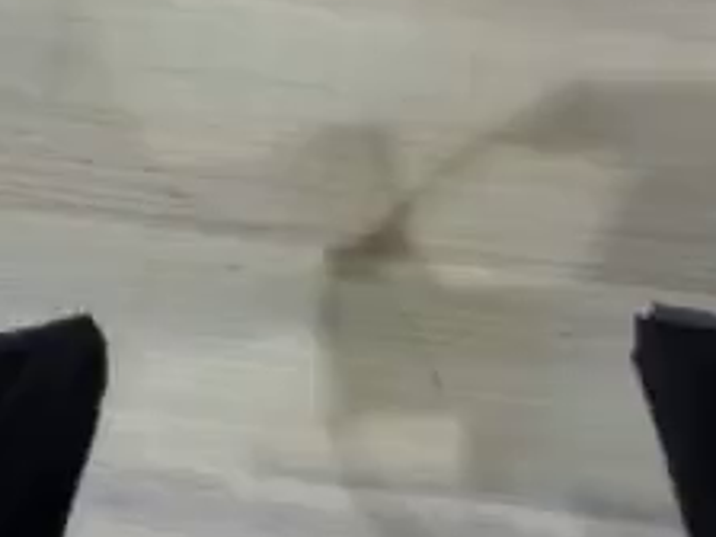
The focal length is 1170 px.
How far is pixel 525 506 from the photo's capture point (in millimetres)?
444

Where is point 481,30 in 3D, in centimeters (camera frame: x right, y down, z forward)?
(4.6, -8.9, 43.3)

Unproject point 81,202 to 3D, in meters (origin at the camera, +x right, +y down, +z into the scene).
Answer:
(-0.106, -0.025, 0.449)

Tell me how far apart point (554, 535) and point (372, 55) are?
194mm

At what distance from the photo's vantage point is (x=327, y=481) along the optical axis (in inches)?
17.69

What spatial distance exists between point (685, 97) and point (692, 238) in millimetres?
52

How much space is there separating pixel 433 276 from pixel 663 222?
3.45 inches

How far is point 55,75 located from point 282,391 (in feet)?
0.489

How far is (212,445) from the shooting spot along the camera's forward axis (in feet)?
1.483

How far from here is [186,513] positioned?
45.5 cm

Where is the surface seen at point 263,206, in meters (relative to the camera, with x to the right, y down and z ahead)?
(-0.036, -0.024, 0.444)

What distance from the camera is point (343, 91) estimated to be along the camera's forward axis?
0.438 metres

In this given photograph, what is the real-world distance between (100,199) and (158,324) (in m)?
0.053

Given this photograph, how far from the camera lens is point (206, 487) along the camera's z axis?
453 mm

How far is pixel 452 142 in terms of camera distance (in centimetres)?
43.7

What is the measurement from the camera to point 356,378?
44.6 cm

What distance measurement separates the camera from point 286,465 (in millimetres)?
450

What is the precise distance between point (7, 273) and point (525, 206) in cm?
20.0
